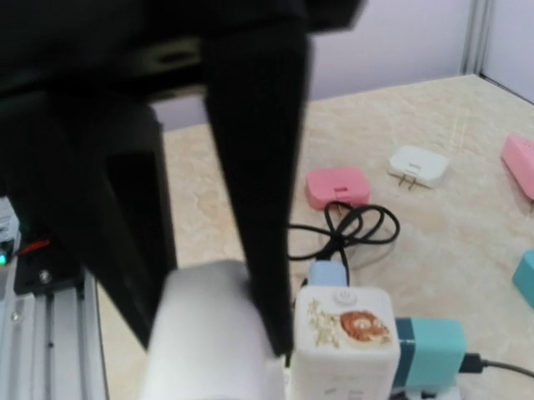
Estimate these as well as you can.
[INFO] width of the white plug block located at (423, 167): 6.3 centimeters
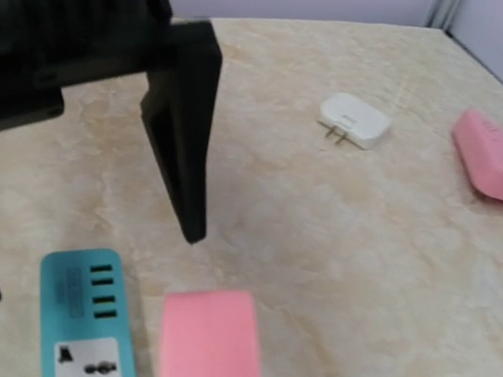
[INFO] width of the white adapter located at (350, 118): 6.7 centimeters
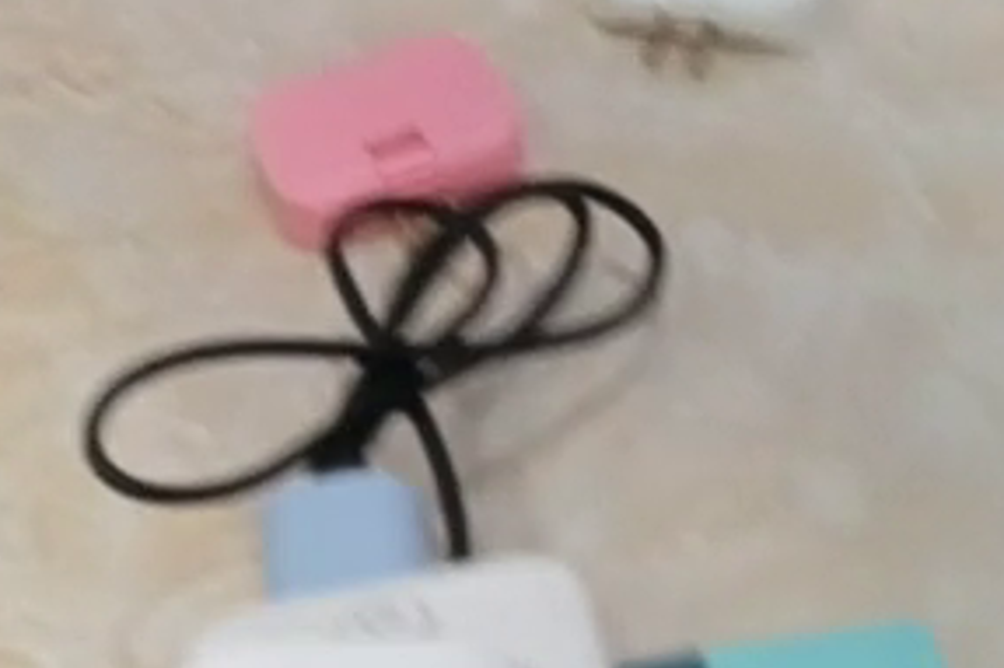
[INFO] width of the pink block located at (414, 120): 6.7 centimeters
